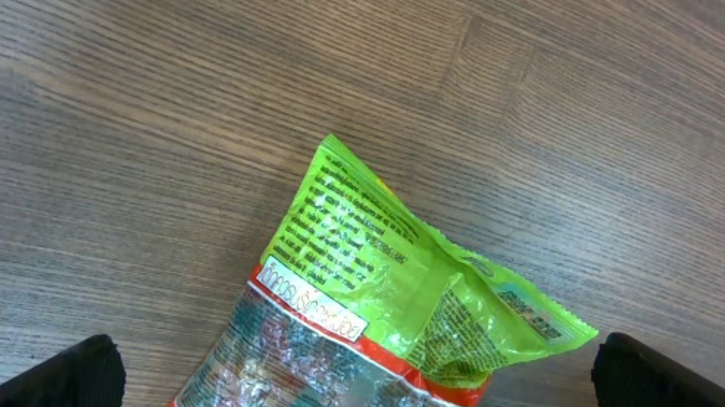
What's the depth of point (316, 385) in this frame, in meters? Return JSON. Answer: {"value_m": 0.197}
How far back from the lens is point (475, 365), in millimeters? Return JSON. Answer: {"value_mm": 212}
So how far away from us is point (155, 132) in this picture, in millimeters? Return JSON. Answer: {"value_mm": 192}
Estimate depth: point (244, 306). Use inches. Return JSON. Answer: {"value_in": 8.0}
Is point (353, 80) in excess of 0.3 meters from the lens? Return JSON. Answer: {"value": false}
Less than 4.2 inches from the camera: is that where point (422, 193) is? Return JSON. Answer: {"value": false}
